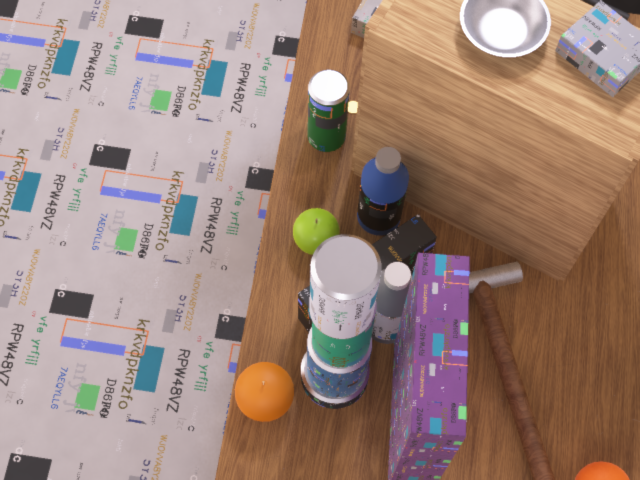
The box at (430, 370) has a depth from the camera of 105 cm.
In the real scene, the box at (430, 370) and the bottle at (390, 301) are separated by 21 cm, point to point.
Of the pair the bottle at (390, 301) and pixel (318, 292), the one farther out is the bottle at (390, 301).
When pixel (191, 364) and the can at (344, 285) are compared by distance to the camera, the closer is the can at (344, 285).
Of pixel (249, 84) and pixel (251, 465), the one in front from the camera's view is pixel (251, 465).
